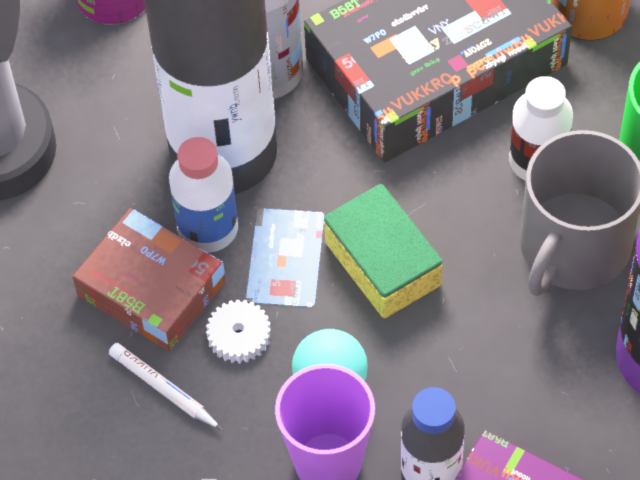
Find the distance between the mug @ x=584, y=197 and the camera. Report lengths in m. Answer in JSON. Answer: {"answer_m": 1.68}
Point x=246, y=161 is how far from the camera in m? Answer in JSON. Answer: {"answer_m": 1.67}
Find the depth of the gear @ x=243, y=340. Report lengths in m. Answer in JSON. Answer: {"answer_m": 1.62}
Find the depth of the sponge @ x=383, y=250. Report lengths in m. Answer in JSON. Answer: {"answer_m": 1.62}
How far does the box @ x=149, y=278 lie from the point of view of this shot in m? Answer in JSON. Answer: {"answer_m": 1.63}
